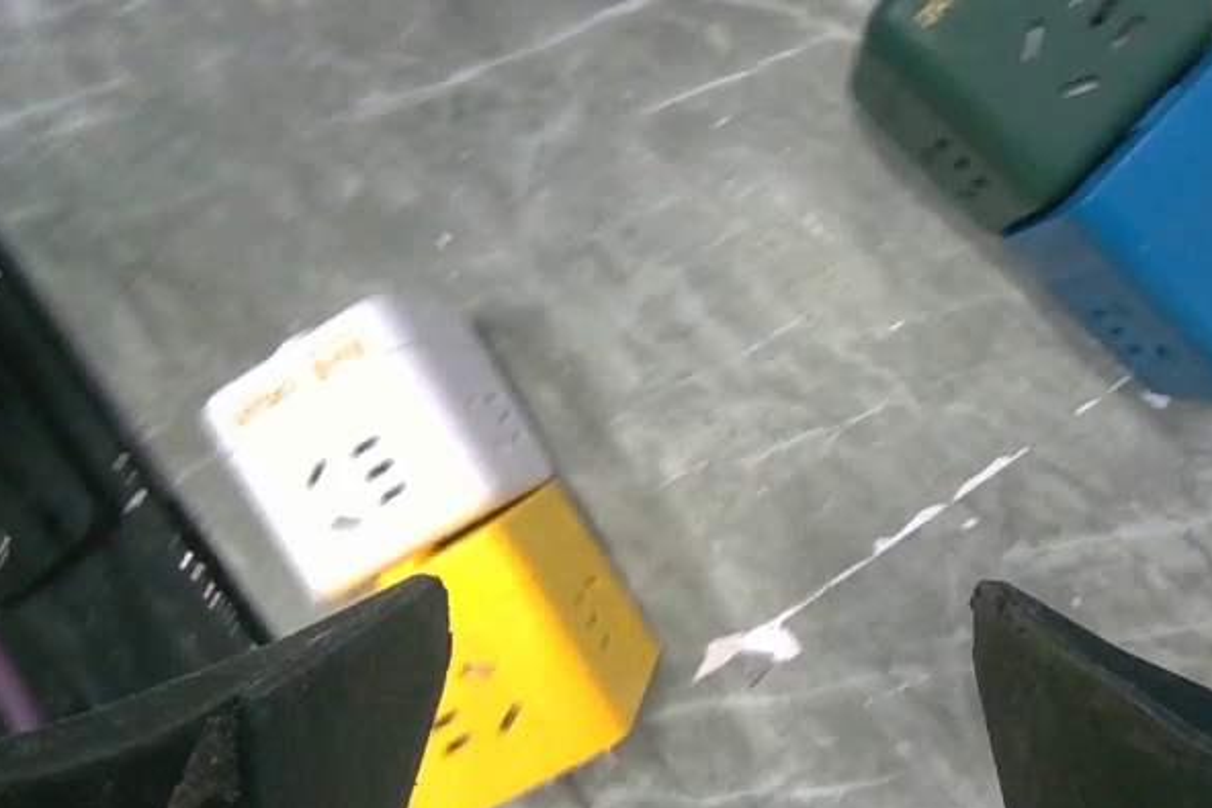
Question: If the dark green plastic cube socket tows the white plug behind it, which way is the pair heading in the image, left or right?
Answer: Right

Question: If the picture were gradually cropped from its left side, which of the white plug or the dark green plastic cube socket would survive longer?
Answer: The dark green plastic cube socket

